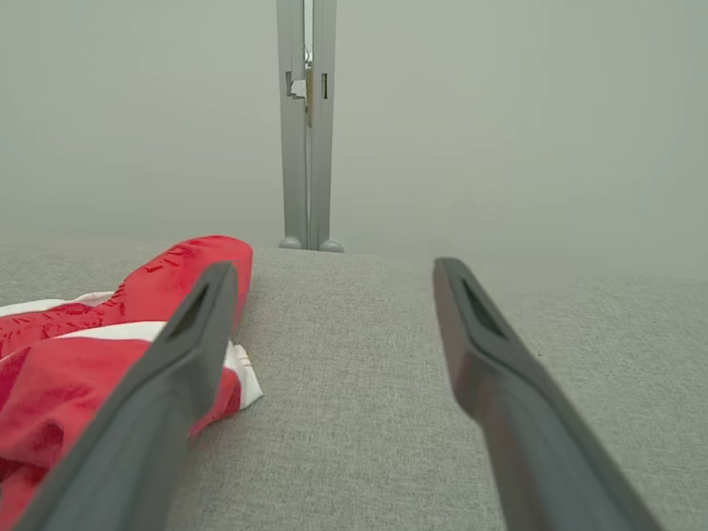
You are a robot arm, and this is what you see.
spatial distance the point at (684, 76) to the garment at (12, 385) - 78.0 cm
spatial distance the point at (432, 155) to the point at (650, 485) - 52.9 cm
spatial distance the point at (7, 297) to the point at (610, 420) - 43.5 cm
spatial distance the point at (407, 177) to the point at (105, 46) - 49.1 cm
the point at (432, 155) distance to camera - 71.4 cm
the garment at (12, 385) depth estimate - 21.2 cm
